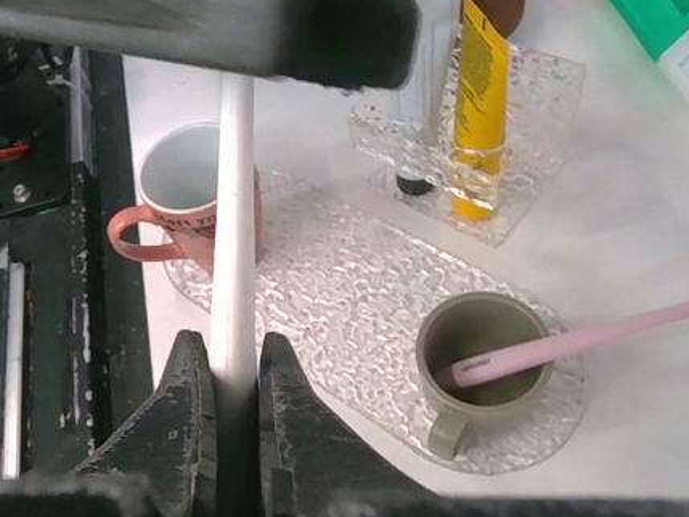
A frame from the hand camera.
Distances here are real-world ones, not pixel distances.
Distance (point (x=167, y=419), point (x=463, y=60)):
326 mm
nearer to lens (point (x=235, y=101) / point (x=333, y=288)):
Point (x=235, y=101)
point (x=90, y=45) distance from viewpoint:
96 mm
